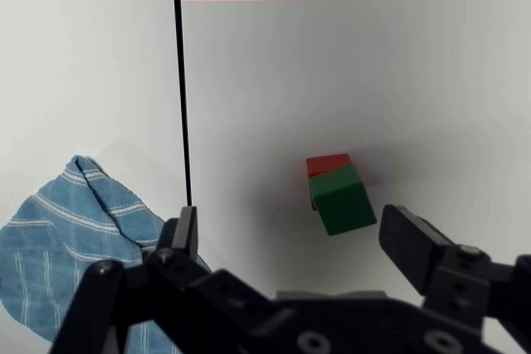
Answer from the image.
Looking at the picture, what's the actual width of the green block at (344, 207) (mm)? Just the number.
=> 48
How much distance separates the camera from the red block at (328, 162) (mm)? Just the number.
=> 395
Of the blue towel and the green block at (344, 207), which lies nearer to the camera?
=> green block
